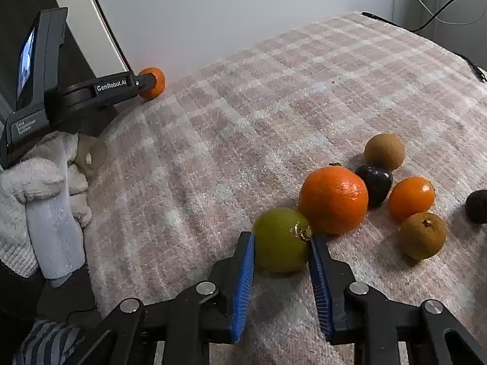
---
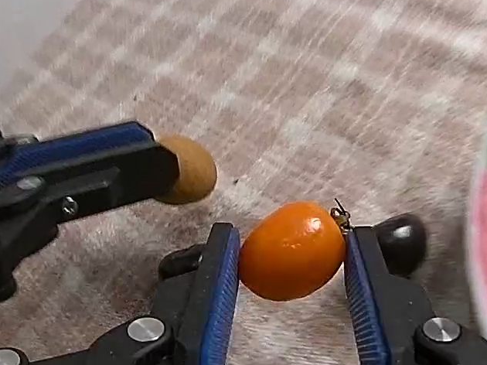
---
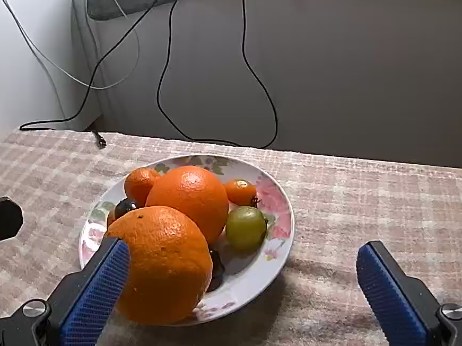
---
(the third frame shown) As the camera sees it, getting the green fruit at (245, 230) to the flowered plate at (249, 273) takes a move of 0.2 cm to the right, 3.0 cm down and 1.6 cm back.
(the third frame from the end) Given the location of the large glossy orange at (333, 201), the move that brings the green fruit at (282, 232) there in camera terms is 2.4 cm to the right, 1.4 cm up and 0.3 cm forward.
